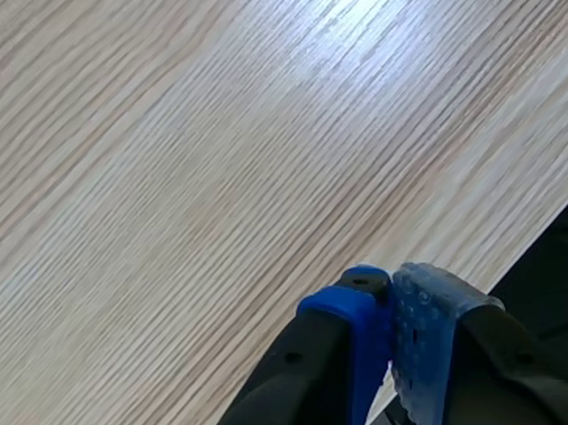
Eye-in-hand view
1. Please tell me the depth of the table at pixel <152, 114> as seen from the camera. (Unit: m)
0.210 meters
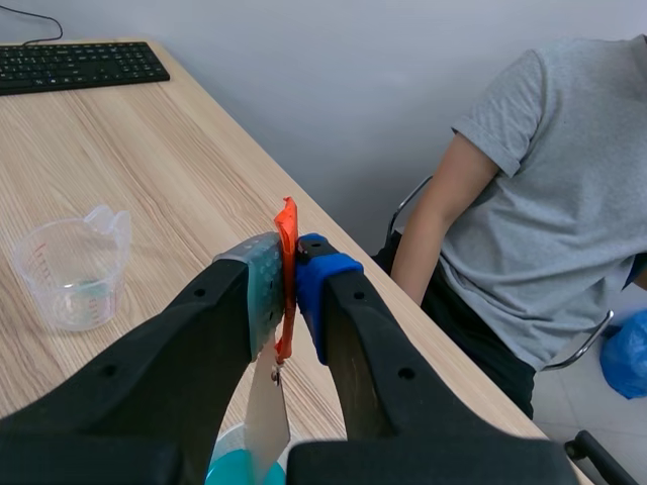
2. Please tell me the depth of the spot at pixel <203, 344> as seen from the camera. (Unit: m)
0.081 meters
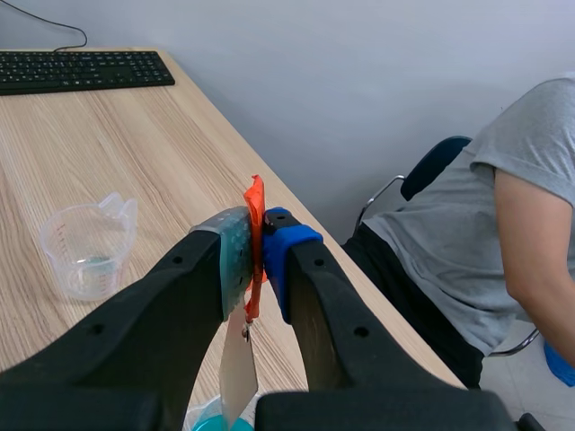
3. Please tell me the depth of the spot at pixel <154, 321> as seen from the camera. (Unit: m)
0.071 meters
